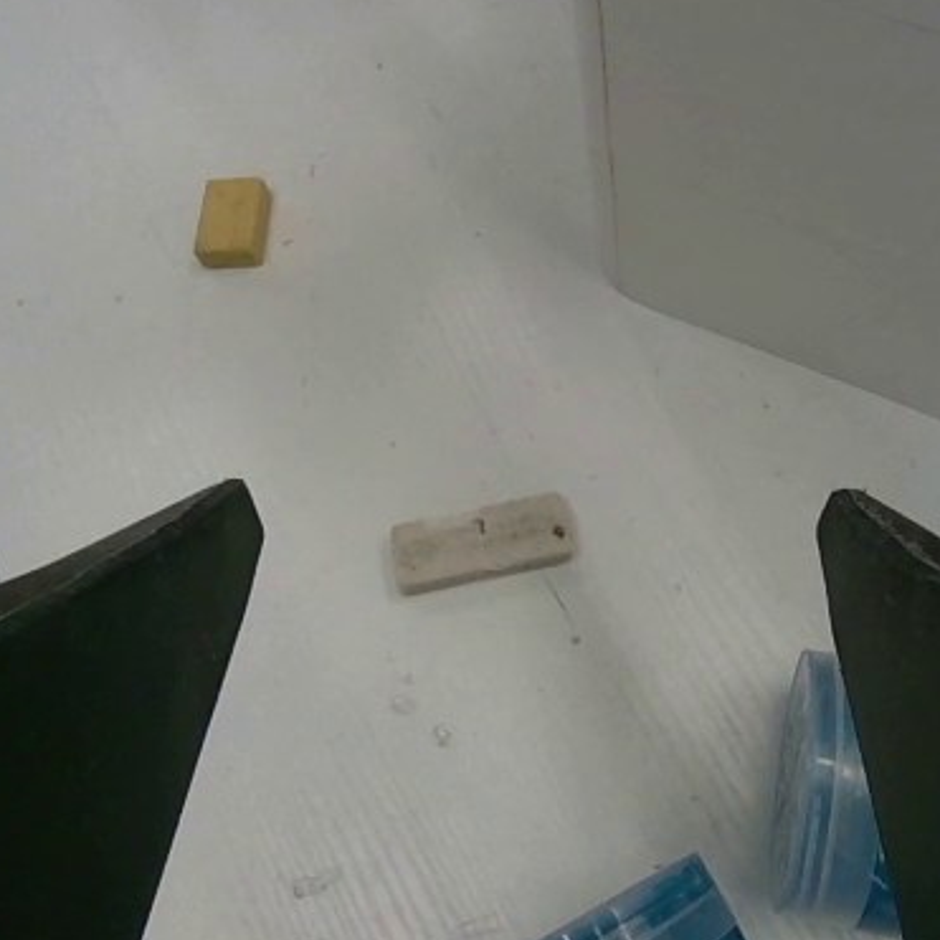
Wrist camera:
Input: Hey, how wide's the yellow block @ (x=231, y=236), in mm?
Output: I'd say 24 millimetres.
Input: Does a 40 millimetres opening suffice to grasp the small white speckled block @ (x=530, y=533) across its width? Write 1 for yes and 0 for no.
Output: 1
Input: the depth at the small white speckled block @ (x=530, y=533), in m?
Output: It's 0.310 metres away.
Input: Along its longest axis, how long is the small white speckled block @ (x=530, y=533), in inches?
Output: Somewhere around 2.3 inches.
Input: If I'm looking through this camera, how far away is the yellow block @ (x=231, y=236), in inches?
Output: 14.2 inches from the camera.
